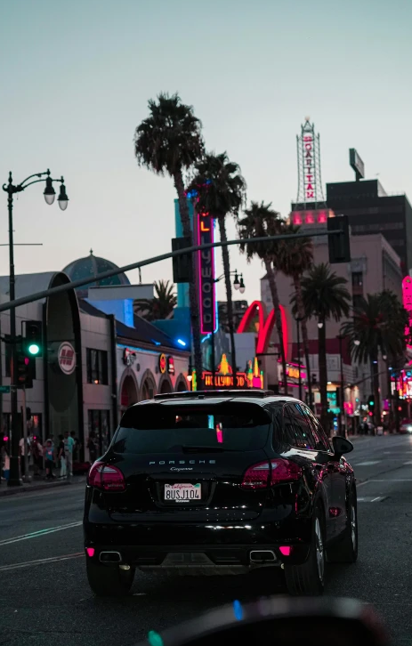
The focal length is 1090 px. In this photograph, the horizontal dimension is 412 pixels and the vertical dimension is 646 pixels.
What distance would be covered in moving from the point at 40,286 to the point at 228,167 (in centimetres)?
1291

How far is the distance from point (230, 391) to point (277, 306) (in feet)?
197

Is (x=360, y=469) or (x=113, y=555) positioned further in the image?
(x=360, y=469)

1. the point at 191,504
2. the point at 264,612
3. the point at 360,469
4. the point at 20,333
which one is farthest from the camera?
the point at 20,333

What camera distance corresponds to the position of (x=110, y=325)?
186ft

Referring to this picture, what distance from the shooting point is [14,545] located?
14.6 meters

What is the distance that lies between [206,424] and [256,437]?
458mm

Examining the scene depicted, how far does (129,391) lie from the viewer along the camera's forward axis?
6008 centimetres

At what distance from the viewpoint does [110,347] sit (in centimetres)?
5688

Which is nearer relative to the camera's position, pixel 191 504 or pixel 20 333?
pixel 191 504

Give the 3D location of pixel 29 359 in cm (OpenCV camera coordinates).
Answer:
(-607, 127, 3757)

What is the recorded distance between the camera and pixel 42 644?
7517 mm

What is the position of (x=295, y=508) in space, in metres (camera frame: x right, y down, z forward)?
(0.72, 1.49, 8.72)

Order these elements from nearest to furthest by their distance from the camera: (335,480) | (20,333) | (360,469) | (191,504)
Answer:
1. (191,504)
2. (335,480)
3. (360,469)
4. (20,333)

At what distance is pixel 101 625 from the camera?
8164mm

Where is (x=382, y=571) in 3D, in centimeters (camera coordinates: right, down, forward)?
(178, 251, 1096)

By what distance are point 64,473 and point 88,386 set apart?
42.6 ft

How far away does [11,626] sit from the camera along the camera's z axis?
27.0ft

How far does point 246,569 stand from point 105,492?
4.37 ft

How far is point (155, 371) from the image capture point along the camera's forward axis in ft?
207

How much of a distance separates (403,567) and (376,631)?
369 inches

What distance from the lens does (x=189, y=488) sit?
8787 millimetres
